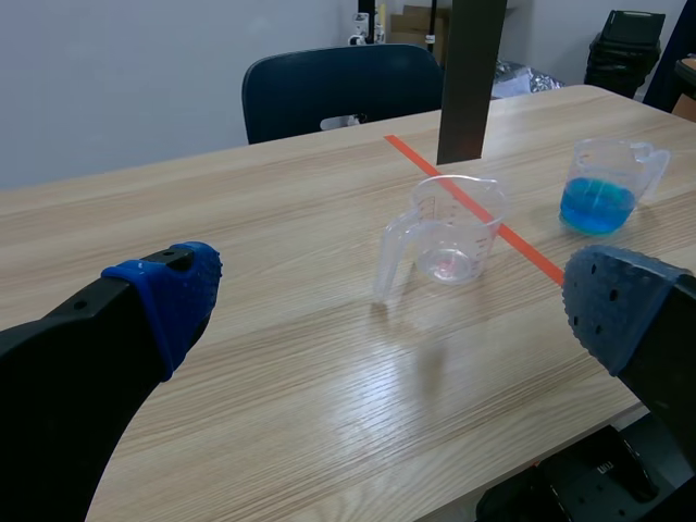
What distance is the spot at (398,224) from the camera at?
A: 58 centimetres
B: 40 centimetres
B: 40 centimetres
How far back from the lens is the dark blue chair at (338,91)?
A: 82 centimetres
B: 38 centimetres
A: 82 centimetres
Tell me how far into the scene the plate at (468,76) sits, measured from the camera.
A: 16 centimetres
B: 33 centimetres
B: 33 centimetres
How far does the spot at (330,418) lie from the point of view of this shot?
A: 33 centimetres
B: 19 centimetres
A: 33 centimetres
